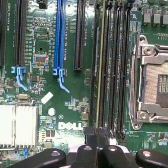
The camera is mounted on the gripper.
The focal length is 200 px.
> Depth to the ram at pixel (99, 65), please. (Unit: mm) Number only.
203
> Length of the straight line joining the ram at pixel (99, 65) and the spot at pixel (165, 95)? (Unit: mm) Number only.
80
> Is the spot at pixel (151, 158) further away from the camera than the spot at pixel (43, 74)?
No
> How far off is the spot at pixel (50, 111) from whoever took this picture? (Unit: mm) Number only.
211
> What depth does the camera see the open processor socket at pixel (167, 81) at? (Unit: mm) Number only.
216
